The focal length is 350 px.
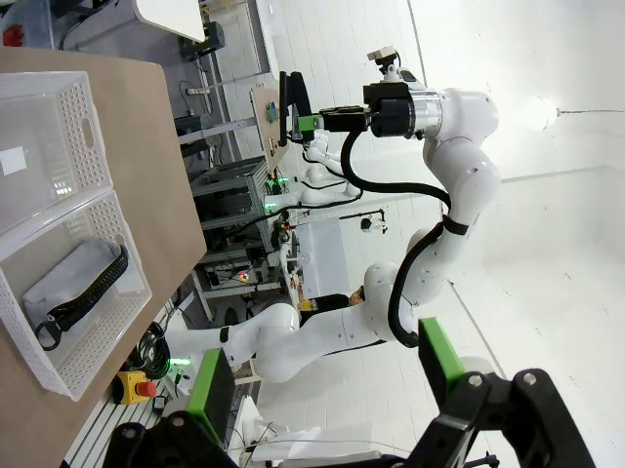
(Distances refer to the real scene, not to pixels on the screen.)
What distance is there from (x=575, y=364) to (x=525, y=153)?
2465 mm

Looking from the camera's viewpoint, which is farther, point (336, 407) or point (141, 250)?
point (336, 407)

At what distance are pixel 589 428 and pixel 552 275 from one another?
7.118ft

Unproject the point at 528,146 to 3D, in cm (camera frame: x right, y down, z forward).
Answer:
(253.7, -110.0, 356.8)

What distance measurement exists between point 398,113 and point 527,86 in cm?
397.3

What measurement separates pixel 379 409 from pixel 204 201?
2.157 metres

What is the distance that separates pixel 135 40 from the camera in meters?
2.116

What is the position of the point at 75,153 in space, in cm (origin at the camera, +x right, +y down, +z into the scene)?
(-41.0, -14.8, 50.2)

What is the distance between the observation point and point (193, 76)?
10.679 feet

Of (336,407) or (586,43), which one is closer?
(336,407)

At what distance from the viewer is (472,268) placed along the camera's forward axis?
13.651ft

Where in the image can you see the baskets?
(59, 224)

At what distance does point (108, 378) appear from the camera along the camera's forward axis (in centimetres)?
52.3

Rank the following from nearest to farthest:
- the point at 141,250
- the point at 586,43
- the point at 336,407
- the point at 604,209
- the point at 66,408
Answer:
the point at 66,408 → the point at 141,250 → the point at 336,407 → the point at 586,43 → the point at 604,209

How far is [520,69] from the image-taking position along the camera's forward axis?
3263mm

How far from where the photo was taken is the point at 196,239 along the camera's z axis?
1.030 meters

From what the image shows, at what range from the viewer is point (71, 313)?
37.9 cm

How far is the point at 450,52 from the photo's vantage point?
130.87 inches
